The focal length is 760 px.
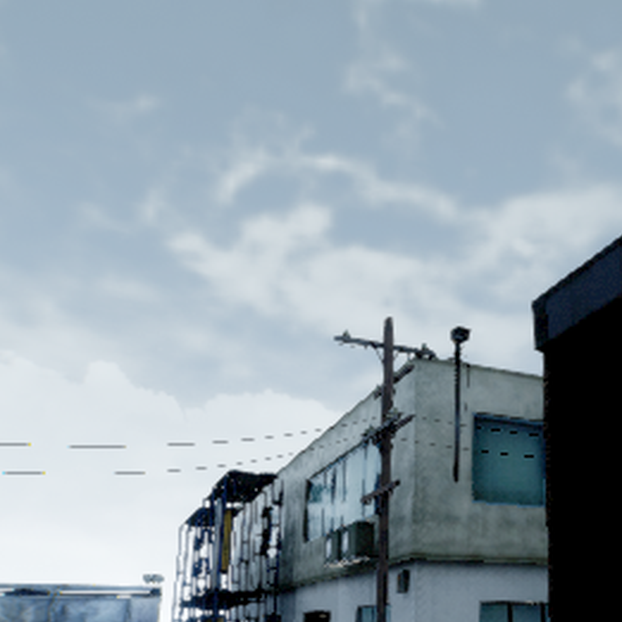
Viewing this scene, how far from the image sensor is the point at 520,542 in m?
18.1

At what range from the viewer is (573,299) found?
5.89m

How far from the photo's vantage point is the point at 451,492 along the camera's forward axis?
18144 millimetres

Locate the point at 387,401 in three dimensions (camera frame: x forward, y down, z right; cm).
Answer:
(1642, 199, 169)

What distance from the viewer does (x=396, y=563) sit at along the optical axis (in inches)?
733

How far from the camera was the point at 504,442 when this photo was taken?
19.3m

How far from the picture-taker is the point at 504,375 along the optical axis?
64.9 ft

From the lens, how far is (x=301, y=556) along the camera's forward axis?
27.4m

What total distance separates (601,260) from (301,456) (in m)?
25.0

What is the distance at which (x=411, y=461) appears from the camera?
1841 centimetres

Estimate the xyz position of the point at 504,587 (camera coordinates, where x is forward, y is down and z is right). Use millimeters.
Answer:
(17695, 6878, 4747)

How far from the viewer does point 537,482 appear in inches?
751

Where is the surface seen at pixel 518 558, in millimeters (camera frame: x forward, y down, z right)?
(17899, 6216, 5158)
